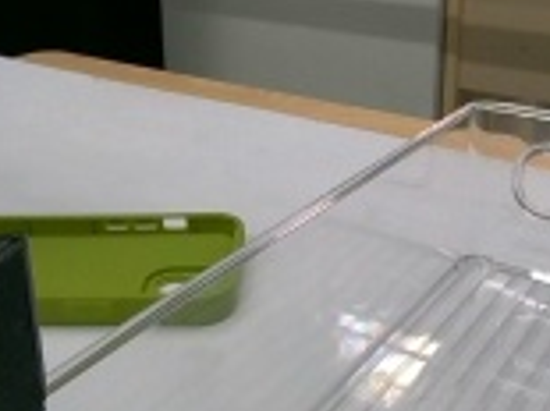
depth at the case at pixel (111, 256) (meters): 0.35
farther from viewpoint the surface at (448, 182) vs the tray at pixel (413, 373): surface at (448, 182)
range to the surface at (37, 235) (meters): 0.37
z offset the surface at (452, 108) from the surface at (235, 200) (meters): 1.18
